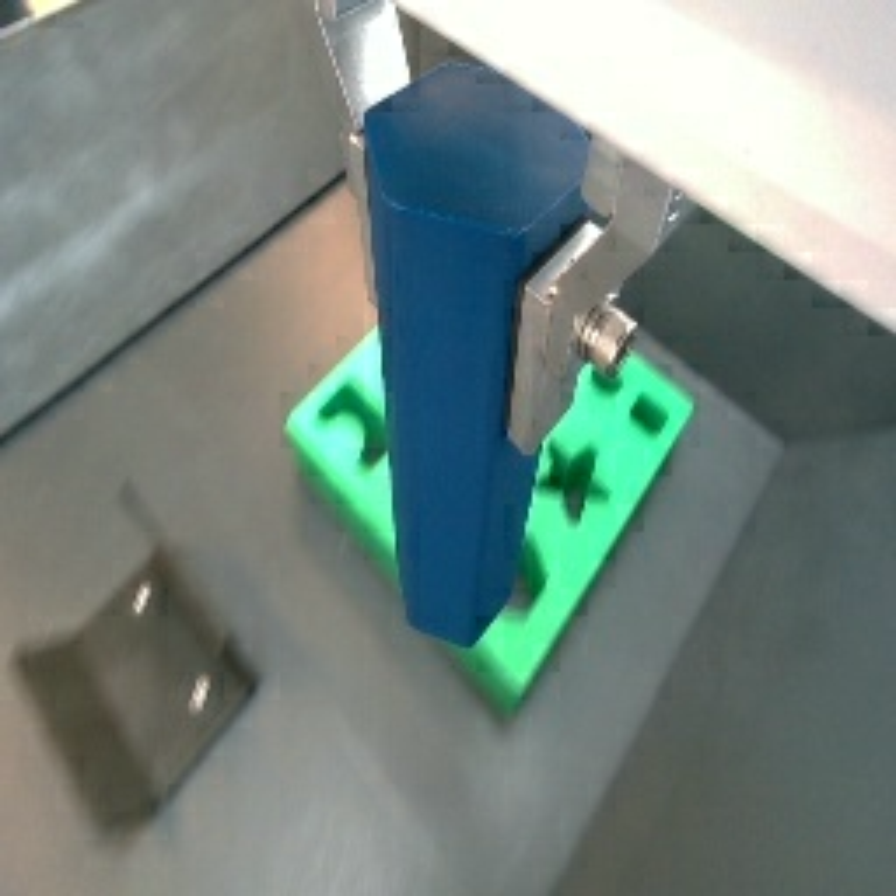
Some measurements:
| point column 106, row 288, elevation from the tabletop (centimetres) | 3.2 |
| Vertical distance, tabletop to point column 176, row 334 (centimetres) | 0.0 |
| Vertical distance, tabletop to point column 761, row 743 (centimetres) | 6.4 |
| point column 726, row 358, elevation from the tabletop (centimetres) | 2.6 |
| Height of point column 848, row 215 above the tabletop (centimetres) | 35.6 |
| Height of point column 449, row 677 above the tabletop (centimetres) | 0.0 |
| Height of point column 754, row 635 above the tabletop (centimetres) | 4.0 |
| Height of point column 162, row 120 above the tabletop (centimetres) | 8.5 |
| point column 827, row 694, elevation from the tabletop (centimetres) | 8.1 |
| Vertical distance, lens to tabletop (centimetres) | 39.4 |
